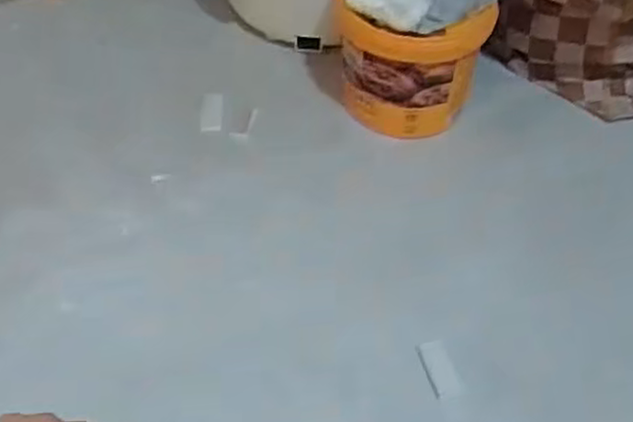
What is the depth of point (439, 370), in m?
0.705
